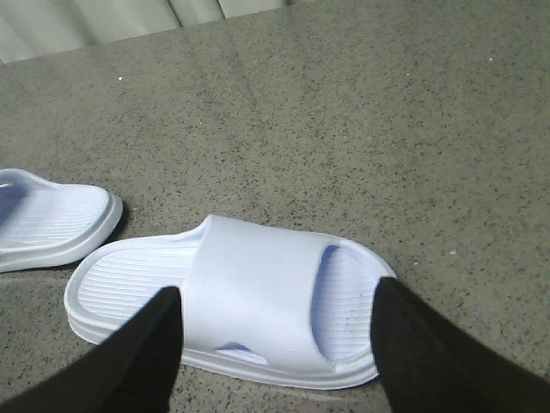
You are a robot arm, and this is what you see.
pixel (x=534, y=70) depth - 36.5 cm
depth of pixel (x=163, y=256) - 31.3 cm
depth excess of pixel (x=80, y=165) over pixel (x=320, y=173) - 11.5 cm
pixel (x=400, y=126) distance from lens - 36.6 cm
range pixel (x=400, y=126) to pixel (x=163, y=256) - 22.5 cm
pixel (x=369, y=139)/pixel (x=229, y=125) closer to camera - pixel (x=369, y=139)
